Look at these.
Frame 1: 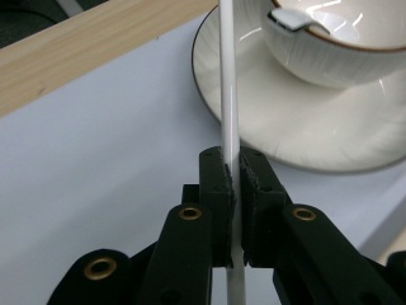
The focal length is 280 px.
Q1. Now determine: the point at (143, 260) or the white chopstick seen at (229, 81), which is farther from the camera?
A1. white chopstick seen at (229, 81)

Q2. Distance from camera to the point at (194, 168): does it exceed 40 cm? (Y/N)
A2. N

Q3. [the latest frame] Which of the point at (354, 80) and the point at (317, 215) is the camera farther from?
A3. point at (354, 80)

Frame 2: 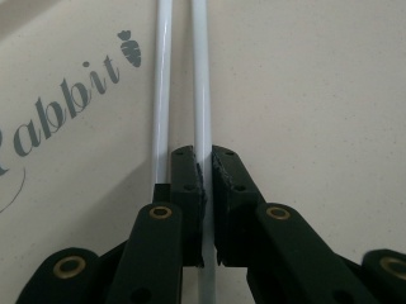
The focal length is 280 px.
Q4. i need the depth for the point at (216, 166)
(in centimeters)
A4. 8.9

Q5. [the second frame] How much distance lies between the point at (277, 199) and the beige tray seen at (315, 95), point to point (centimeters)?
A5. 5.5

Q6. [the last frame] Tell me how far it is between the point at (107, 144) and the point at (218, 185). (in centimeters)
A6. 5.8

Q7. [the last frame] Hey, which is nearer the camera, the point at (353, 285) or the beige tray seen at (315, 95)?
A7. point at (353, 285)

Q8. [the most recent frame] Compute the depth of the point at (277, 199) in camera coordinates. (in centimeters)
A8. 12.3

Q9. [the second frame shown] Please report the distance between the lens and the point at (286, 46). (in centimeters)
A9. 14.4

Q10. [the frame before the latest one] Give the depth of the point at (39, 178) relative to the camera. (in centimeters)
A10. 19.6

